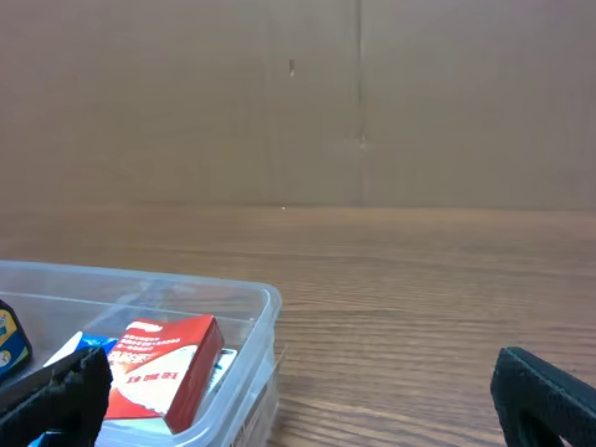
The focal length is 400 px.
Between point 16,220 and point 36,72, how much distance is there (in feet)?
0.90

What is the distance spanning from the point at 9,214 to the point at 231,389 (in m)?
0.80

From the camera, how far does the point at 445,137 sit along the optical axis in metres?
0.57

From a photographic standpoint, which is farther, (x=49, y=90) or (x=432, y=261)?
(x=49, y=90)

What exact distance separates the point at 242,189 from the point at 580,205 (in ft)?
1.67

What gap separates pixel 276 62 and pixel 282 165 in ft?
0.52

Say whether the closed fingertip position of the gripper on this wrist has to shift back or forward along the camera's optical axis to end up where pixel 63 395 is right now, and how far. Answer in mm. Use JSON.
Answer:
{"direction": "back", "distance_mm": 17}

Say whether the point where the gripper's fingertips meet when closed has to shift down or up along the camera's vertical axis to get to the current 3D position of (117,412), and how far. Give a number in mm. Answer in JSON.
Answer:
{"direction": "down", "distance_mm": 76}

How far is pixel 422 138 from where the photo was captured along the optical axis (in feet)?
1.90

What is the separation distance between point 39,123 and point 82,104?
0.12m

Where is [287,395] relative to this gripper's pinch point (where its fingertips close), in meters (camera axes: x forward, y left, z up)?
(0.230, 0.008, -0.104)

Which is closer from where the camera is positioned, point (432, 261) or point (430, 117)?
point (432, 261)

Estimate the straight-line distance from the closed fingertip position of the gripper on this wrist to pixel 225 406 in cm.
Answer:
12.7

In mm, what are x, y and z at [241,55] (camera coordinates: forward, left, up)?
(593, 84, 249)

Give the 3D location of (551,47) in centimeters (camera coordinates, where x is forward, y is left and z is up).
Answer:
(49.1, -31.2, 21.6)

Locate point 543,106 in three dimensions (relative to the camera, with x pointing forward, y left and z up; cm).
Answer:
(52.0, -31.8, 15.2)

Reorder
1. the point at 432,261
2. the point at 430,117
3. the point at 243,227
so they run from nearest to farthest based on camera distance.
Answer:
the point at 432,261, the point at 430,117, the point at 243,227

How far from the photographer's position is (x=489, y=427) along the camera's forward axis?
28.0 centimetres

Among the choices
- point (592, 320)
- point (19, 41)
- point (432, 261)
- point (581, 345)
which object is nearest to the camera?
point (581, 345)

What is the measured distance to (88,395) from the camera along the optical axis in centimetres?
8.7

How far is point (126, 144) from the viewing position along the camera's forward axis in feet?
2.34

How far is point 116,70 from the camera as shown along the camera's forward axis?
65.2 centimetres

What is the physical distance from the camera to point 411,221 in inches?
22.90

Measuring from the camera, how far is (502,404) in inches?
3.59

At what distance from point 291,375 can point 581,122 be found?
486 mm

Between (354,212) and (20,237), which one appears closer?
(354,212)

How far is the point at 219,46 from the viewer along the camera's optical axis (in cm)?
59.5
